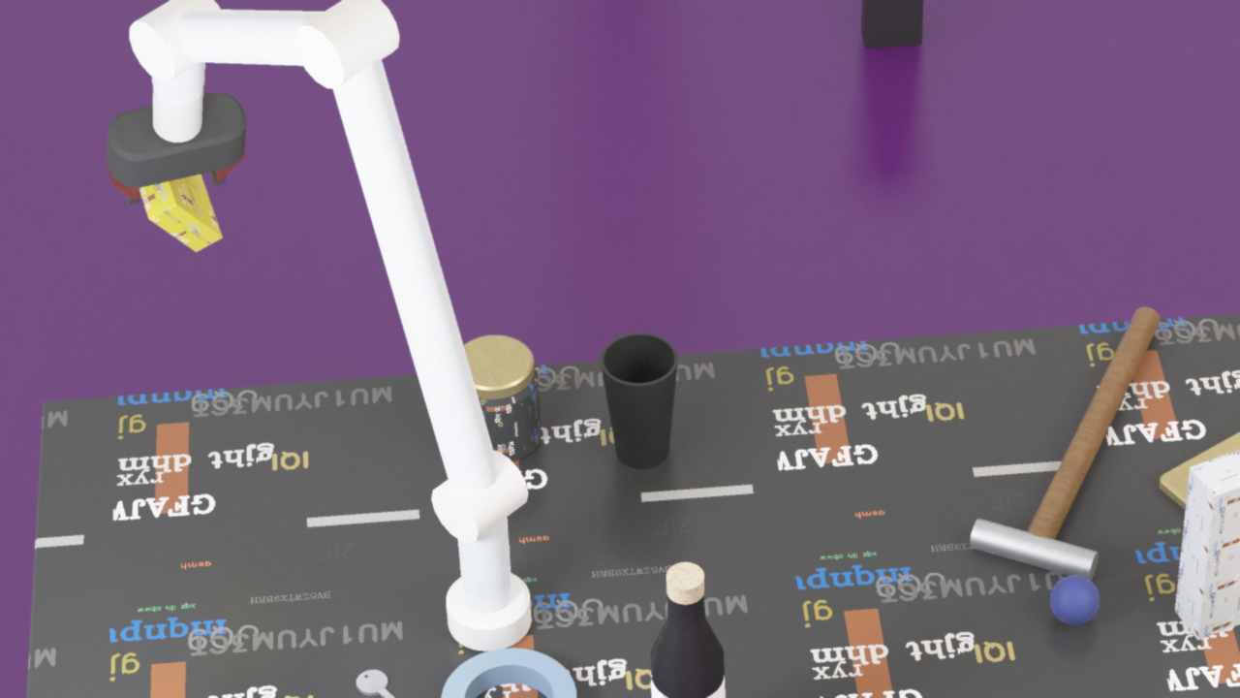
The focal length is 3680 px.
### Estimate the camera's range to the hammer at column 1072, row 469. I need it in meters.
3.30 m

### what depth is the key at column 373, row 683 at
I need it in meters.
3.17 m

### Could you tell me how far apart the key at column 373, row 683 and the surface at column 1034, row 464 really are (meters)?
0.64 m

### How far away from the viewer does the bottle at column 687, row 642 sit (meters)?
2.96 m

### What is the distance between the camera and the surface at column 1206, row 627 (meters)?
3.17 m

### For the cup at column 640, row 396 and the surface at column 436, row 25, which is farther from the camera?
the surface at column 436, row 25

### The cup at column 640, row 396 is how far from the bottle at column 687, row 642 (meters)?
0.38 m

